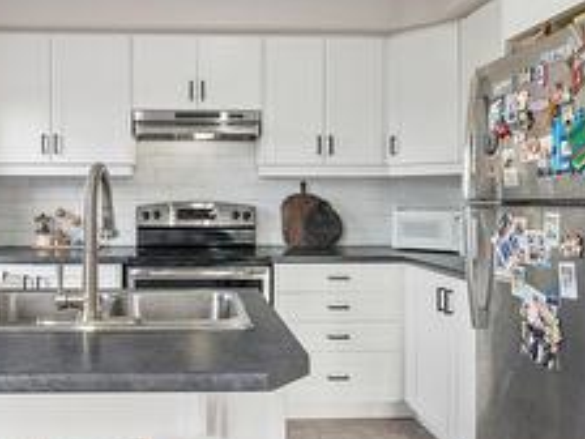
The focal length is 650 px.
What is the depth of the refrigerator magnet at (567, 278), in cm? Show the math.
Opposite edges: (568, 261), (568, 299)
Physical size: about 10.0 cm
Size in the image = 299 - 261 = 38 px
Distance = focal length * physical size / size in the image = 650 * 10.0 / 38 = 171.1 cm
